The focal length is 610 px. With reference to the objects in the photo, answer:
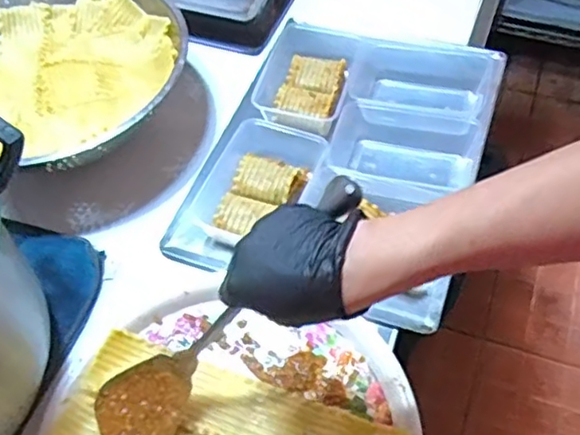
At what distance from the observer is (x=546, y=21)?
1.83 meters

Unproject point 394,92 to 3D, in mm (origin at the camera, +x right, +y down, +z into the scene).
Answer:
(148, -177, 857)

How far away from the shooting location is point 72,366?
2.046 ft

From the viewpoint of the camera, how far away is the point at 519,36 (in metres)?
1.89

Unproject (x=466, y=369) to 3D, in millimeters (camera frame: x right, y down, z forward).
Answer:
(422, 363, 1455)

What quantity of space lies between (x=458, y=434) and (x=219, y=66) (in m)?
0.99

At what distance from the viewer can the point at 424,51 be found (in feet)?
2.76

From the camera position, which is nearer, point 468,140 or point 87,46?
point 468,140

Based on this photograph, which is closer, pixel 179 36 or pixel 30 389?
pixel 30 389

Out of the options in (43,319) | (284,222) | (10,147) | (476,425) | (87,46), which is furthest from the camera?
(476,425)

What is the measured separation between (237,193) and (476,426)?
3.151 feet

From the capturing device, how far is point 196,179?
2.485 feet

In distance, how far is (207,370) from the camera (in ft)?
2.07

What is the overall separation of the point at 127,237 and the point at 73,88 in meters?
0.22

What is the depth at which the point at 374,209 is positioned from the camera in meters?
0.70

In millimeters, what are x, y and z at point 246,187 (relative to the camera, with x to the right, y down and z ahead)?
(-52, -36, 733)

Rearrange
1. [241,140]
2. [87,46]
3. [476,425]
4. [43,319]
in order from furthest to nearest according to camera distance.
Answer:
[476,425]
[87,46]
[241,140]
[43,319]

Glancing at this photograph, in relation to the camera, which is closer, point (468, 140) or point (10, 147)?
point (10, 147)

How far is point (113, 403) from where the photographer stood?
581 millimetres

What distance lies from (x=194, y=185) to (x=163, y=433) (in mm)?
300

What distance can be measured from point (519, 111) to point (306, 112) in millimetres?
1473

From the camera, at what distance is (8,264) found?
1.890 ft

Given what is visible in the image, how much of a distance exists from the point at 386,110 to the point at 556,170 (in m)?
0.41
